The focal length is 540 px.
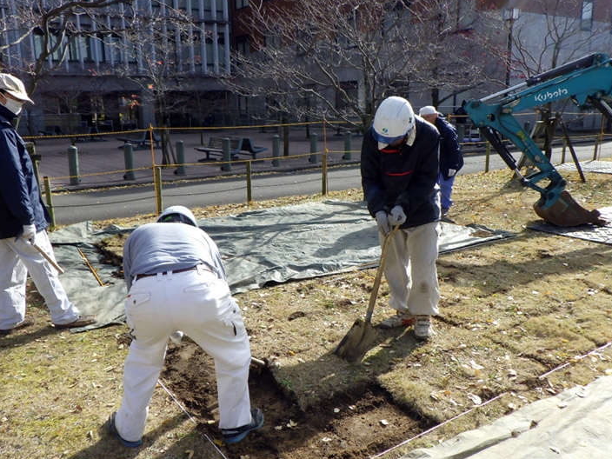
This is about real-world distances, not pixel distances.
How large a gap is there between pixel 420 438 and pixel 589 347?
6.44 ft

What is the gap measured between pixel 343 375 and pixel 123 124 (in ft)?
111

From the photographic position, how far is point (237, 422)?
3148mm

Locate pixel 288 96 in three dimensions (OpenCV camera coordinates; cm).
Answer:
(-77, -569, 2301)

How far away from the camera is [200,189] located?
13668mm

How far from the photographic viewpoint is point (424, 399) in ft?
12.0

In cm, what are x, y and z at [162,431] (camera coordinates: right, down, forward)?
(-90, 127, 331)

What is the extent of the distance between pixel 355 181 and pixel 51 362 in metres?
11.4

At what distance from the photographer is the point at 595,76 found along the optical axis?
8.08m

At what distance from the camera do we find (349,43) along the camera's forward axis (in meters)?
13.7

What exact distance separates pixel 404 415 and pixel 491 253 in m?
4.00

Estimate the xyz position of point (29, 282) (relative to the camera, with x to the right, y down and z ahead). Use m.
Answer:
(-3.14, 0.60, 6.01)

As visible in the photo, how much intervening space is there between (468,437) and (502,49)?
786 inches

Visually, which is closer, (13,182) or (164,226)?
(164,226)

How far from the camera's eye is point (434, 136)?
14.0 feet

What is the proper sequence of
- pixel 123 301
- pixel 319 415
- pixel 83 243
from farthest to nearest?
pixel 83 243
pixel 123 301
pixel 319 415

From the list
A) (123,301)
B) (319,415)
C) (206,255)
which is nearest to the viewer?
(206,255)

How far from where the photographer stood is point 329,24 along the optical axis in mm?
12111

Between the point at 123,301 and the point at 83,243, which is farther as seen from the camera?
the point at 83,243

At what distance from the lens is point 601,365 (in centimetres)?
408

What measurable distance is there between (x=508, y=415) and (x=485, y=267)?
3.25 metres

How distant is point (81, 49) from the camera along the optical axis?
3094cm

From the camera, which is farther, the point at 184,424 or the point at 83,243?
the point at 83,243
